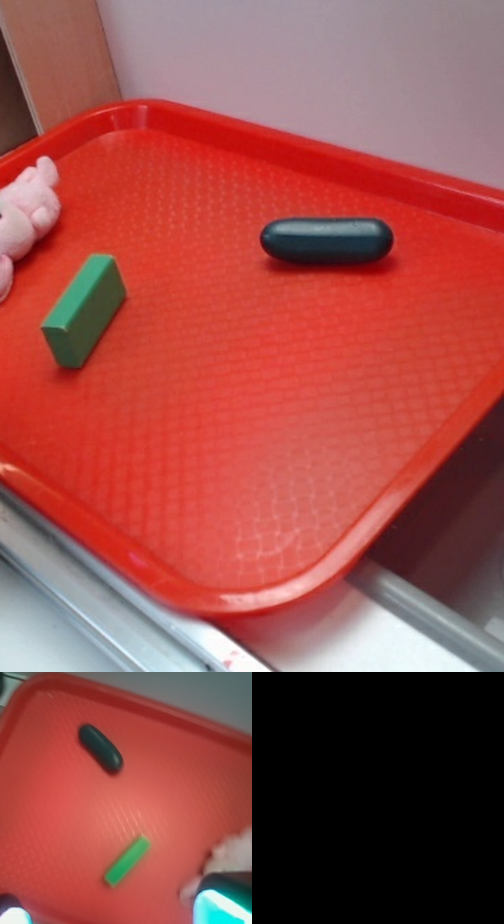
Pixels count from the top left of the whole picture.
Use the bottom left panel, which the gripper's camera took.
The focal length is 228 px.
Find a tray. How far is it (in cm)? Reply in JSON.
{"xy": [38, 832], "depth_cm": 27.1}
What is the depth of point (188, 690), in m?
0.292
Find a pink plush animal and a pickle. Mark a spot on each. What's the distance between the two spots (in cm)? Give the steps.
Pink plush animal: at (236, 852), depth ≈ 25.4 cm
Pickle: at (100, 748), depth ≈ 27.1 cm
Gap in the image plane ≈ 19.8 cm
Depth gap = 27.1 - 25.4 = 1.7 cm
Total distance = √(gap in the image plane² + depth gap²) = √(19.8² + 1.7²) = 19.9 cm
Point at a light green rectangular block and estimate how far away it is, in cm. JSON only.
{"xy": [128, 861], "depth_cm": 24.9}
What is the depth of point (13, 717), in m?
0.287
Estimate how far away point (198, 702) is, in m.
0.297
